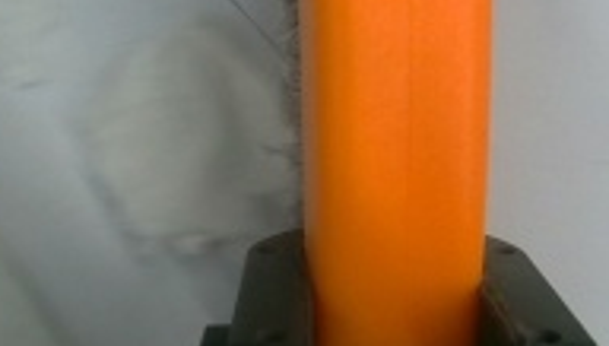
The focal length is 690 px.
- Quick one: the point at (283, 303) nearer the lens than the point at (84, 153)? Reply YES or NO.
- YES.
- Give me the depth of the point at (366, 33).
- 81 millimeters.
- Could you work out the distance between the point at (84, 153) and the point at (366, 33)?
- 88 millimeters.
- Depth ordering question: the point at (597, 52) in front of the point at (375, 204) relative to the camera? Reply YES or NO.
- NO.
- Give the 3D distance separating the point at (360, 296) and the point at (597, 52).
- 126 millimeters.
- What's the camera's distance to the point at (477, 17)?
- 82 millimeters.
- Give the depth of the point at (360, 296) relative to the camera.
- 85 millimeters.
